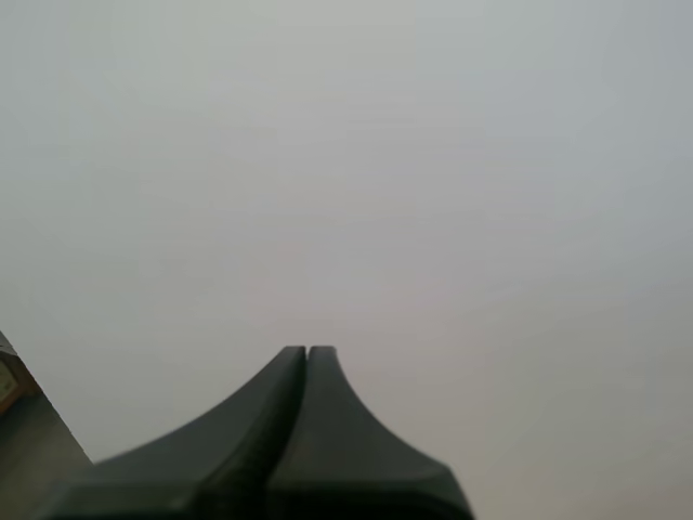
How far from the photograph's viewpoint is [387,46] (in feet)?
0.866

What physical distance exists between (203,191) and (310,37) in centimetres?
13.6

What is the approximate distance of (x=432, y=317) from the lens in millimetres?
346

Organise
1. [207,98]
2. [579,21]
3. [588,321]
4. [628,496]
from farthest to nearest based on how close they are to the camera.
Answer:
[628,496], [588,321], [207,98], [579,21]

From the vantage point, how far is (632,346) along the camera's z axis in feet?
1.111

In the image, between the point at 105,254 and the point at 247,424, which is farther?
the point at 105,254

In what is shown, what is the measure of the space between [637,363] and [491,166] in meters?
0.214

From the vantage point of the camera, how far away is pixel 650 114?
0.264m

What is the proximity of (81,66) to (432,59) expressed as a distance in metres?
0.241

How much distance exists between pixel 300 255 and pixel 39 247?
0.749 feet

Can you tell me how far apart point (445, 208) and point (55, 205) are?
0.310 meters

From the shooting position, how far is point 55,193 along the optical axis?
0.334 metres

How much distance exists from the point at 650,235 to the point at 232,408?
0.323 meters

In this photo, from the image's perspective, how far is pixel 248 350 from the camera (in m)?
0.381

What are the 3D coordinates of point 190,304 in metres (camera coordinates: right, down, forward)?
(-0.143, 0.041, 0.367)

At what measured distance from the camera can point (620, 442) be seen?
0.385 meters

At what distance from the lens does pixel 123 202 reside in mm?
331

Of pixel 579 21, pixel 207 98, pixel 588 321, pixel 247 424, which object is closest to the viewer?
pixel 247 424

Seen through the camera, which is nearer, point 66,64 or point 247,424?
point 247,424

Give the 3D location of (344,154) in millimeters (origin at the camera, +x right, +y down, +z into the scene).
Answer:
(-6, -73, 296)

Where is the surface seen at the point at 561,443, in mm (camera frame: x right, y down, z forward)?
(195, 175, 393)

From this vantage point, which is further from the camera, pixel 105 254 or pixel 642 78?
pixel 105 254

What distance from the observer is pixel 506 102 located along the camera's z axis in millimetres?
270
